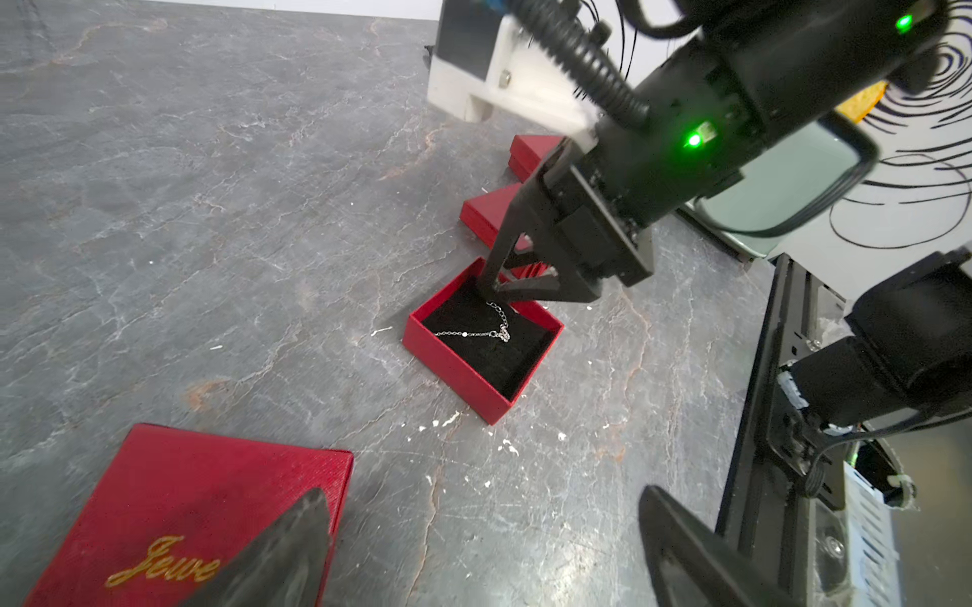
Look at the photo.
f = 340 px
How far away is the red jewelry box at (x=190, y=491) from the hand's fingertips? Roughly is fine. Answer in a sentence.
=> I estimate 12 centimeters.
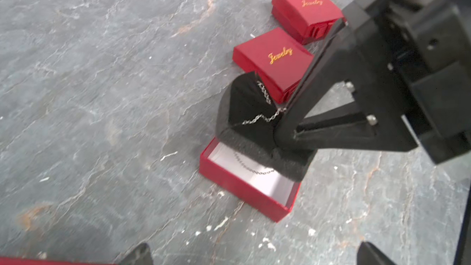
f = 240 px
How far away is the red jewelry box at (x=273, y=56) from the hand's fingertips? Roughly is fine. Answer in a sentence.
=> I estimate 23 centimeters.
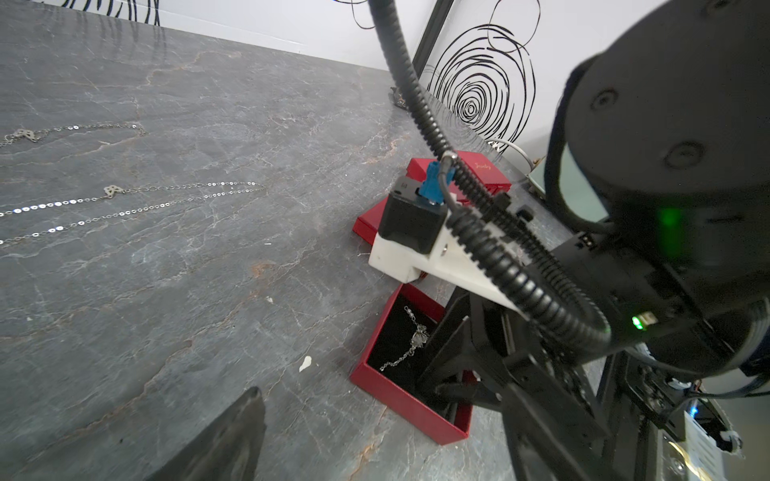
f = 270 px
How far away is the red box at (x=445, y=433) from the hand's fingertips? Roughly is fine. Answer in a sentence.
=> I estimate 12 centimeters.
